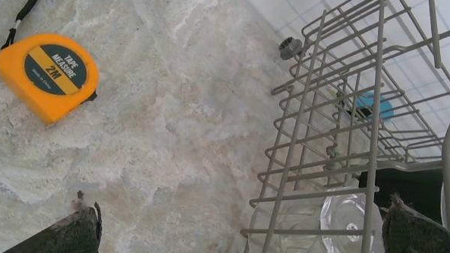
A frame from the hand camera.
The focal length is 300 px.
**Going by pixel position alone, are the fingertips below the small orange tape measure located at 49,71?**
yes

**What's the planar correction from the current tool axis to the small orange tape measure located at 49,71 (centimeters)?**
left by 14.1, up by 0.5

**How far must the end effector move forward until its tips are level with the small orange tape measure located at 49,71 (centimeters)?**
13.8

